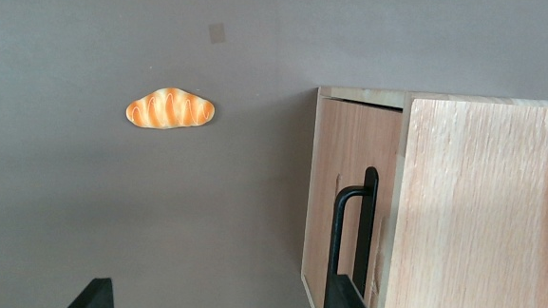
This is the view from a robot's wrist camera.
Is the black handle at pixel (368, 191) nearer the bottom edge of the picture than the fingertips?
No.
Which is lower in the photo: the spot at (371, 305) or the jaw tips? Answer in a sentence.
The spot at (371, 305) is lower in the photo.
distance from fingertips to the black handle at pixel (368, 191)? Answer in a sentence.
The fingertips are 23.2 cm from the black handle at pixel (368, 191).
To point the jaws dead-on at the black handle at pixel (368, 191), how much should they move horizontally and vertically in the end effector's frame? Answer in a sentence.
The in-plane displacement from the gripper axis to the black handle at pixel (368, 191) amounts to 13.0 cm to the right and 2.2 cm down.
